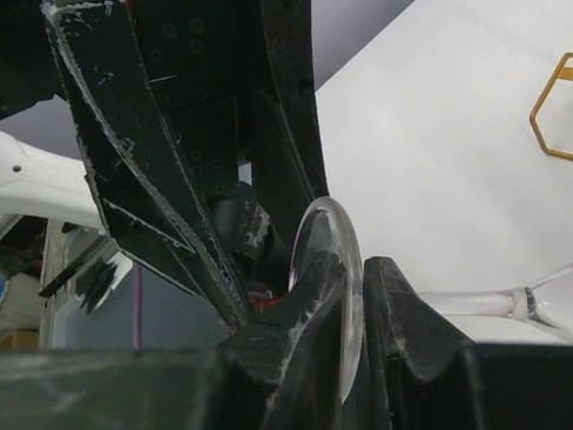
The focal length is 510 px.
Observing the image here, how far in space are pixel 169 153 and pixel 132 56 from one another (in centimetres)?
3.1

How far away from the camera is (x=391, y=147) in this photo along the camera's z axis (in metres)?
0.579

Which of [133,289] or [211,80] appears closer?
[211,80]

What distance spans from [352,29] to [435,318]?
27.77 inches

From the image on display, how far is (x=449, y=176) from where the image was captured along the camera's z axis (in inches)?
19.76

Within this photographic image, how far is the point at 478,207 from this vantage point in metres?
0.464

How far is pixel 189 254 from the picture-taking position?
19.0 cm

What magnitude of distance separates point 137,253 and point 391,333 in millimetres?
142

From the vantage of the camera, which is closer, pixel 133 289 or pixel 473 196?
pixel 473 196

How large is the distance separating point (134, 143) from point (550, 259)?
1.166 feet

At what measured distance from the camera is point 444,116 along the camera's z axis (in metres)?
0.541

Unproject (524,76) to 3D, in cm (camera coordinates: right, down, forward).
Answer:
(24.3, -14.2, 48.6)

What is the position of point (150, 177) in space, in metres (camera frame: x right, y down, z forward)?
(-0.042, -0.012, 0.168)

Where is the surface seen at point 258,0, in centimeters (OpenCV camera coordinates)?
(-0.9, -7.3, 17.3)

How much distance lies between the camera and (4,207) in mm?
486

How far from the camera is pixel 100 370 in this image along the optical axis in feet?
0.117

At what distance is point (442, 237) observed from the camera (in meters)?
0.479

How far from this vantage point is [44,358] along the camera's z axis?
3.7 cm

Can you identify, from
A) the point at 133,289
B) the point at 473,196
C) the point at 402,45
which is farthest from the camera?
the point at 133,289

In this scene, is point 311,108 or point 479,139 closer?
point 311,108

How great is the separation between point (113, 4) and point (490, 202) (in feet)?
1.283

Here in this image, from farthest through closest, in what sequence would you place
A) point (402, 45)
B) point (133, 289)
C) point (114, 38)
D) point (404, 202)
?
point (133, 289) → point (402, 45) → point (404, 202) → point (114, 38)

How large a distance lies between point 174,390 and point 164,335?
0.718 meters
